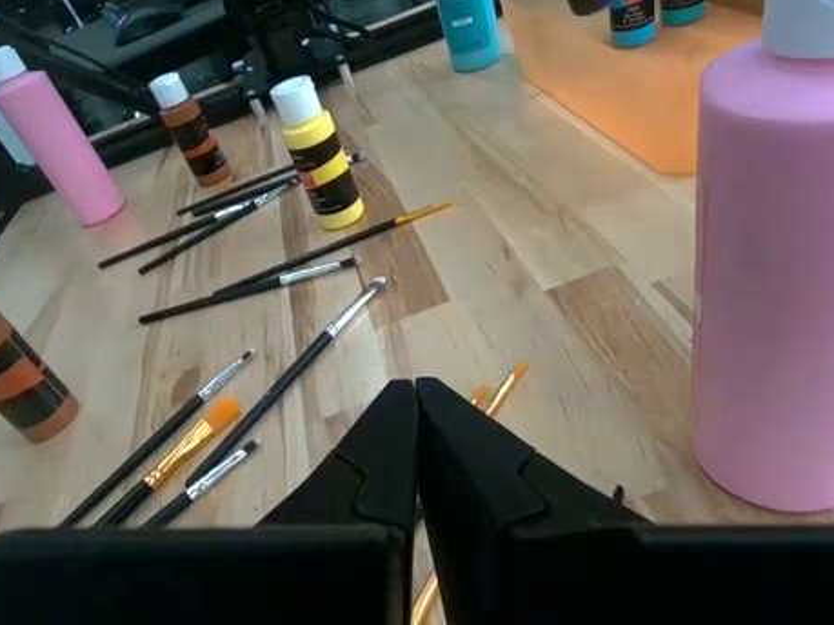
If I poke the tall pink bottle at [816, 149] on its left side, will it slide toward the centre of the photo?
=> No.
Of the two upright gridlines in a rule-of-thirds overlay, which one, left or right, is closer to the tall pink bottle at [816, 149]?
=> Right.
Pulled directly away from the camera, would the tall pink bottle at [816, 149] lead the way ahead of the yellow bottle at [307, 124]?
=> No.
